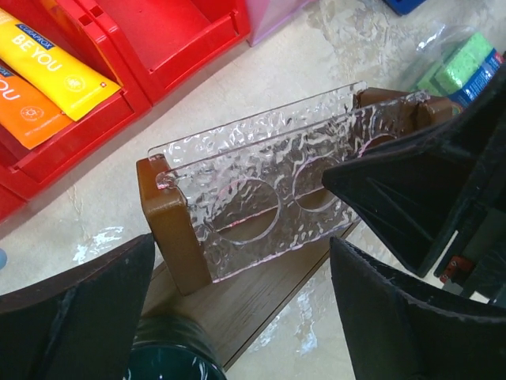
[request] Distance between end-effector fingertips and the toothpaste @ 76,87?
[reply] 19.0 cm
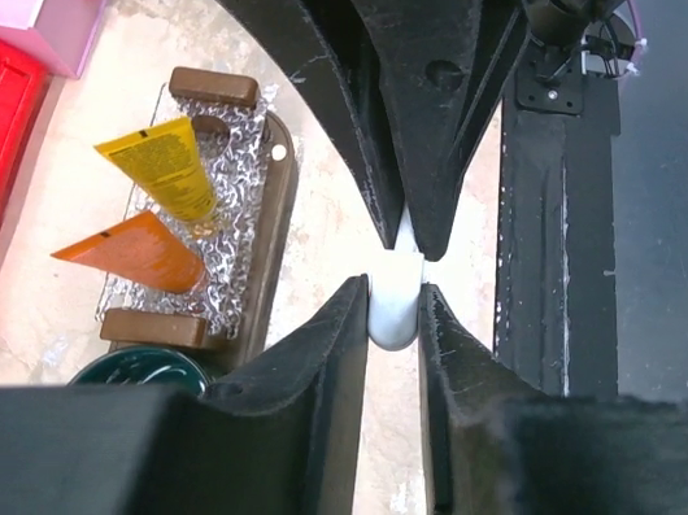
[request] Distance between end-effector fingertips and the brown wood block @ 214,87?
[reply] 27.2 cm
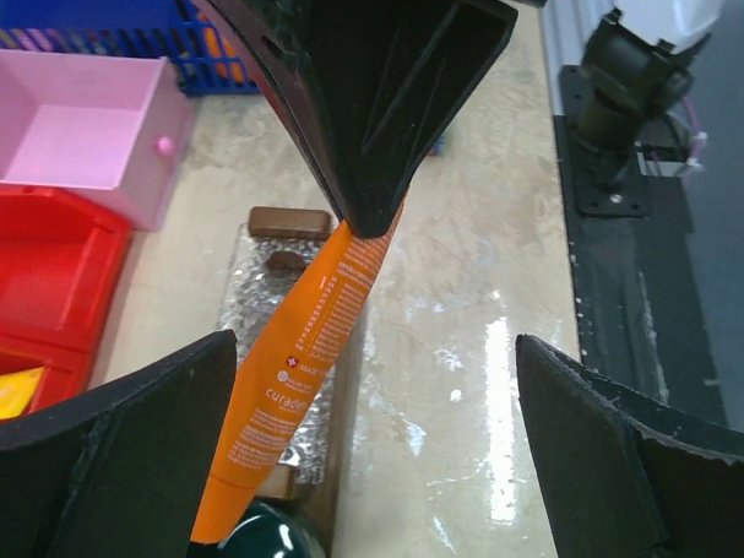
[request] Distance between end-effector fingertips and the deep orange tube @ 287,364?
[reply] 3.2 cm
